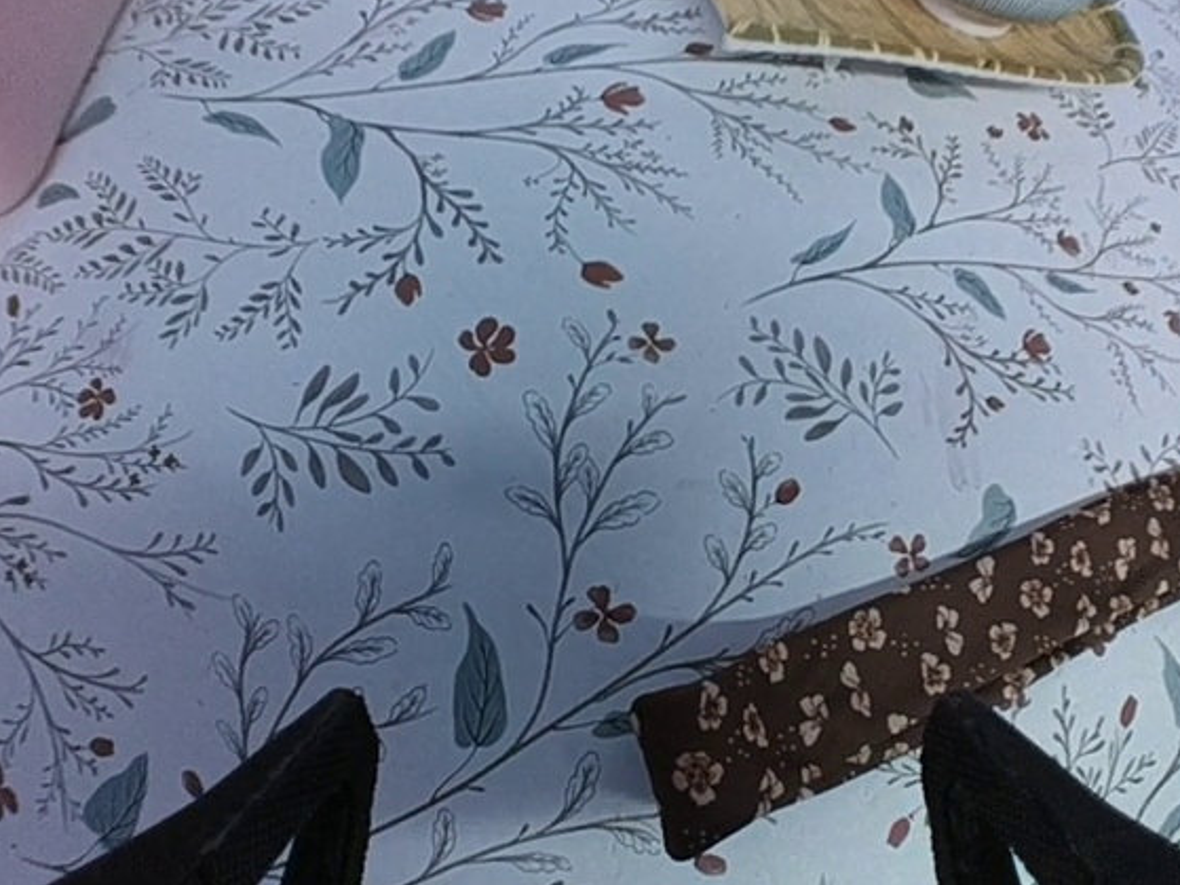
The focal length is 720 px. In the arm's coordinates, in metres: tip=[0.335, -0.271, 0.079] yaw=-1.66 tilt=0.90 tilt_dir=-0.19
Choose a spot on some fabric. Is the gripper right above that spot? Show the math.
Fabric: pixel (741, 742)
Spot straight below the gripper: (615, 718)
Gap right in the image ≈ 0.026 m
Gap up in the image ≈ -0.005 m
Image right, in the arm's axes = (cos(yaw), sin(yaw)) = (cos(-1.66), sin(-1.66)) = (-0.089, -0.996)
Image up, in the arm's axes = (-sin(yaw), cos(yaw)) = (0.996, -0.089)
Move = gap right * image right + gap up * image up = 0.026 * (-0.089, -0.996) + (-0.005) * (0.996, -0.089) = (-0.007, -0.025) m
Goal = tip + move = (0.335, -0.271) + (-0.007, -0.025) = (0.328, -0.296) m
Length of the move = sqrt((-0.007)^2 + (-0.025)^2) = 0.026 m
Lined up (within 0.02 m)? 0.026 >= 0.02, so no
